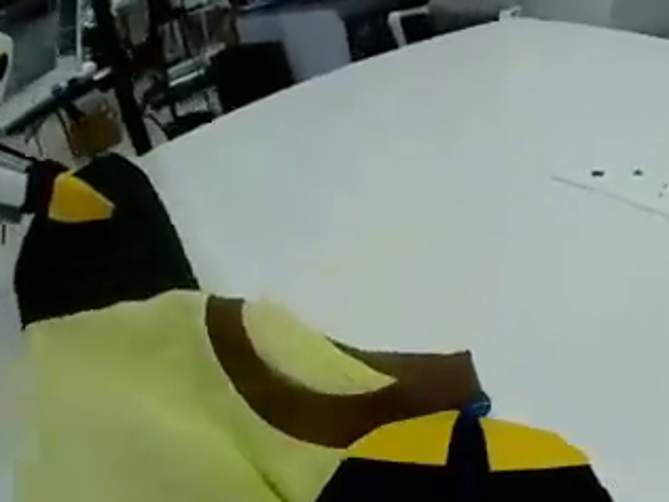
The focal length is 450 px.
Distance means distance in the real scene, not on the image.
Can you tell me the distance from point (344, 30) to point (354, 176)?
1.761 m

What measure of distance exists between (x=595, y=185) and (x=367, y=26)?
190.1 centimetres

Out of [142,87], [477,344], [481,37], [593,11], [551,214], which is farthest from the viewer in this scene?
[142,87]

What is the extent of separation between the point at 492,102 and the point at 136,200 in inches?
14.49

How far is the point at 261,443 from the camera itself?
0.152 m

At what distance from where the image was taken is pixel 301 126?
1.620 ft

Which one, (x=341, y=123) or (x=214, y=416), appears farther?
(x=341, y=123)

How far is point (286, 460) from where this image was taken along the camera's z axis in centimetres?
14.5

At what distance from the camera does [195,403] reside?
0.174 meters

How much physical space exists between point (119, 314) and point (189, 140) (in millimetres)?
389

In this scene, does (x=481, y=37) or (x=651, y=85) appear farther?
(x=481, y=37)

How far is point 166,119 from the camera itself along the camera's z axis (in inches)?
141.02

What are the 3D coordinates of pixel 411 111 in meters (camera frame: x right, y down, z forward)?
(0.081, -0.153, 0.466)

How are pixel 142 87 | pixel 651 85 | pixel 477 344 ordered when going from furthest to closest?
pixel 142 87 > pixel 651 85 > pixel 477 344

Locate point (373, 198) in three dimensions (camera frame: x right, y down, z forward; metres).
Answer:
(0.029, -0.040, 0.335)

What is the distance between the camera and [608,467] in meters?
0.136

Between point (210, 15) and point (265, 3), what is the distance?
2.629 meters

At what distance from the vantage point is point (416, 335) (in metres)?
0.220

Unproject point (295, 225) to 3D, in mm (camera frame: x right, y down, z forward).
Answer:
(-29, -18, 329)

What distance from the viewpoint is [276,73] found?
2.362m

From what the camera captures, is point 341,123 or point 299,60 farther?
point 299,60

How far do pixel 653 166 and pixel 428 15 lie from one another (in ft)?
6.460

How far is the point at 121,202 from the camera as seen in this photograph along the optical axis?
285 mm
